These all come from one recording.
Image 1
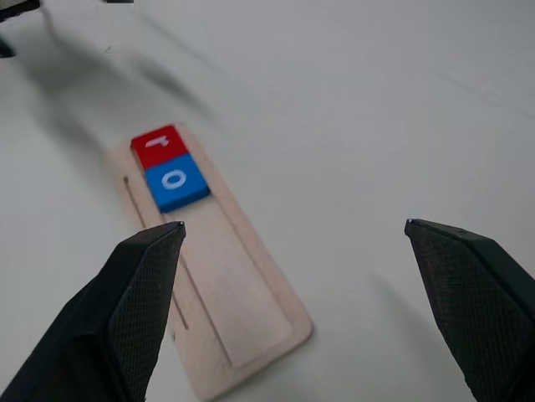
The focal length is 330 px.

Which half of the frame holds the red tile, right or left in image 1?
left
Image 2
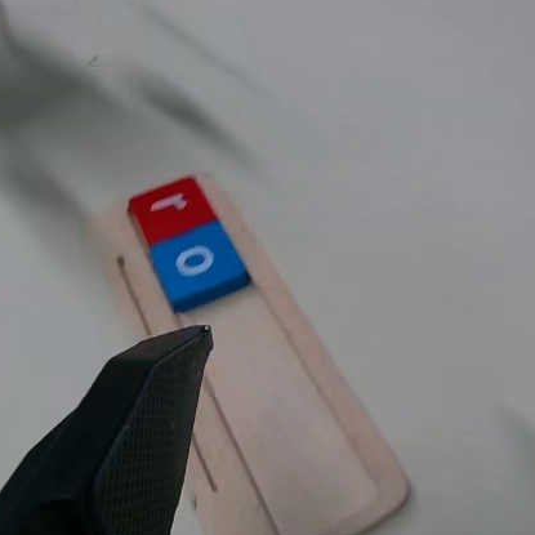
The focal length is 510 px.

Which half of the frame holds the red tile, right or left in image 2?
left
